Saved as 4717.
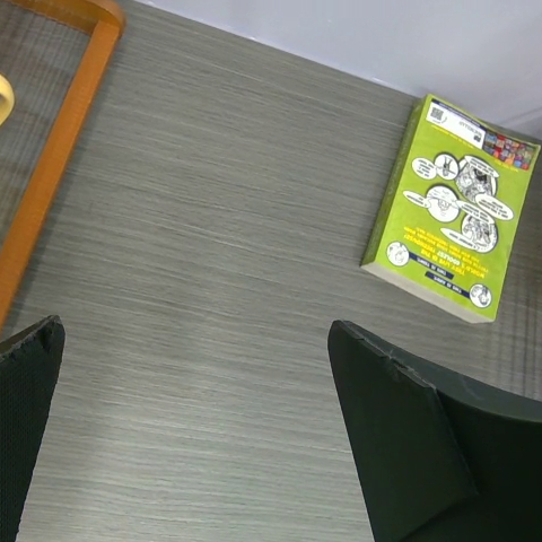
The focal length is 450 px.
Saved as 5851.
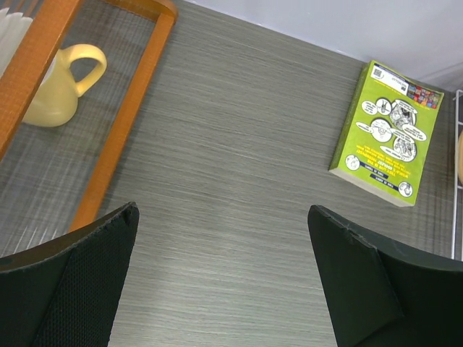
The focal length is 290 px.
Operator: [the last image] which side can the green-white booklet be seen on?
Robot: right
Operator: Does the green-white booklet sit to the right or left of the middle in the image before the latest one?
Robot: right
